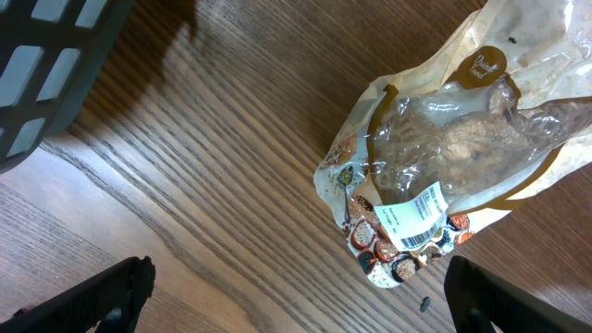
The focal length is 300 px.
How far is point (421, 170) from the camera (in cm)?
15.8
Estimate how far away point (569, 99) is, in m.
0.14
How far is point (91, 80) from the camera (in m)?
0.17
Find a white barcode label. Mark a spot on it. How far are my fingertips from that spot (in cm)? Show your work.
Where the fingertips would meet: at (294, 273), depth ≈ 9.5 cm
White barcode label: at (412, 218), depth ≈ 17.4 cm
Forward = object depth - fingertip depth = 17.4 - 9.5 = 7.9 cm
Right of the fingertips ≈ 6.8 cm
Down from the fingertips ≈ -0.4 cm
Straight-line distance = √(forward² + right² + down²) = √(7.9² + 6.8² + (-0.4)²) = 10.4 cm
